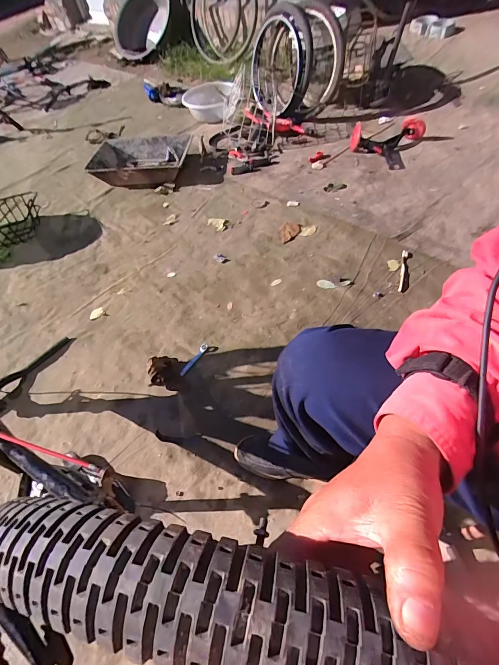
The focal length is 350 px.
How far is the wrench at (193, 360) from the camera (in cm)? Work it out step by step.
Edges: (208, 344), (180, 375)
Real size across the line of sight ≈ 11.9 cm
Size in pixels = √((208 - 180)² + (375 - 344)²) = 42 px
Depth = focal length × real size / size in pixels = 350 × 11.9 / 42 = 99.2 cm
